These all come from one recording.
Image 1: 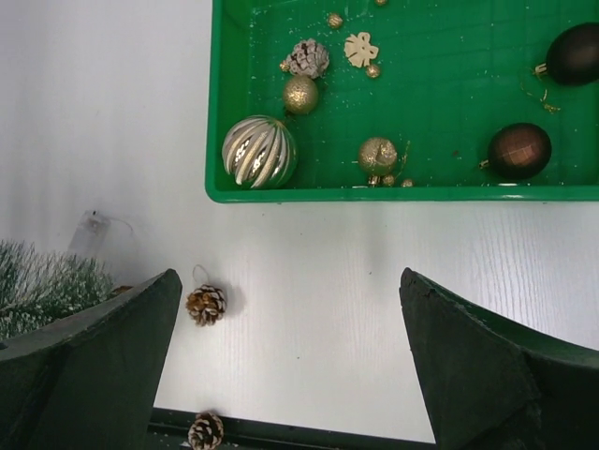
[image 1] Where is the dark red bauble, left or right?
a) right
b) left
a
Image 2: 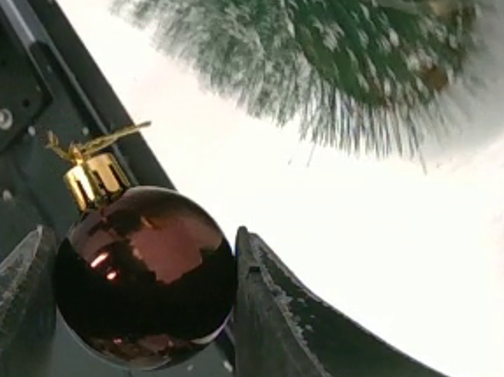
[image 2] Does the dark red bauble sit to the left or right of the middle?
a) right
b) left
b
